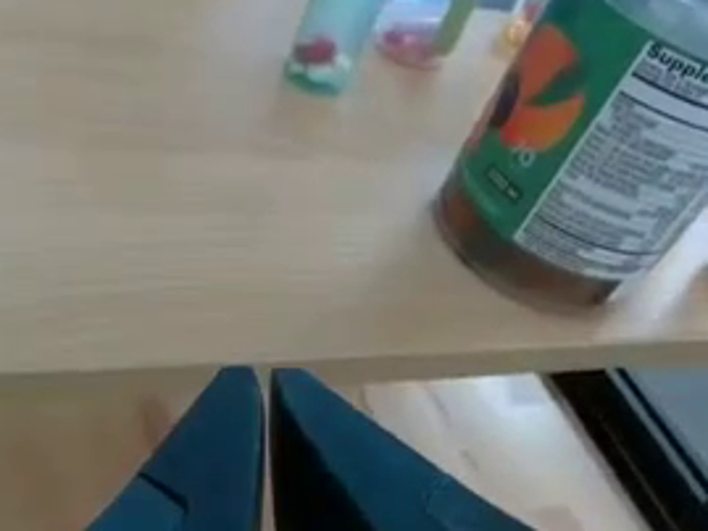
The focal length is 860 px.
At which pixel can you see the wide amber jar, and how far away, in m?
(625, 93), 0.218 m
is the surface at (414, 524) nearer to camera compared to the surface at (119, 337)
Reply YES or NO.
YES.
